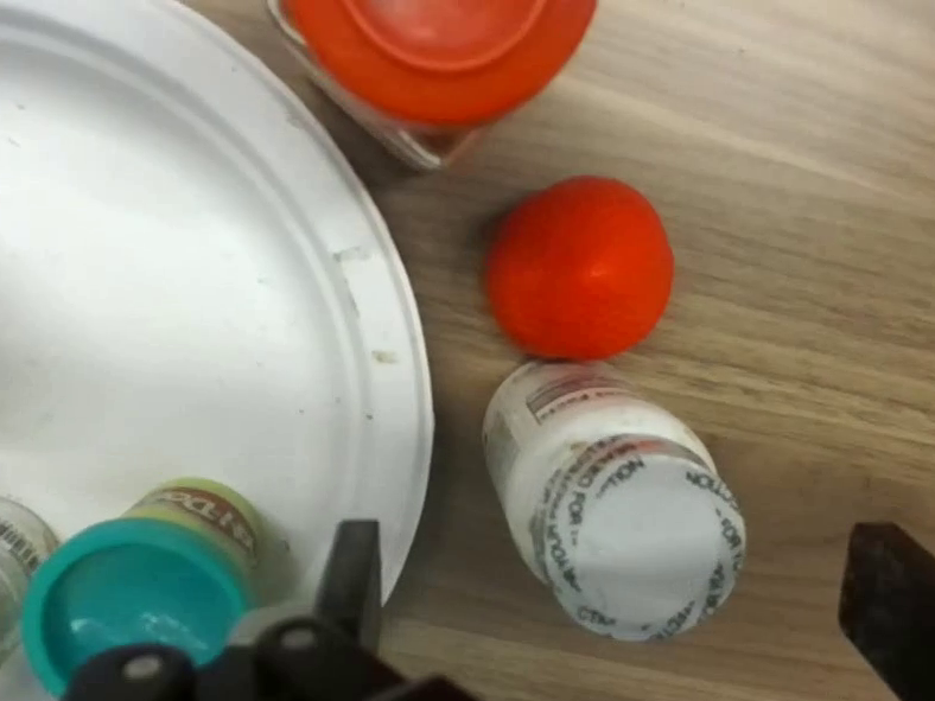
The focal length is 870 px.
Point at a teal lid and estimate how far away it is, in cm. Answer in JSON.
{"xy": [139, 585], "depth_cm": 19.6}
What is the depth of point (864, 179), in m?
0.23
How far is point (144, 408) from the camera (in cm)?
23.6
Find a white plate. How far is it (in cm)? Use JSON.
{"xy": [154, 330], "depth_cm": 23.0}
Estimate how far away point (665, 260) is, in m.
0.20
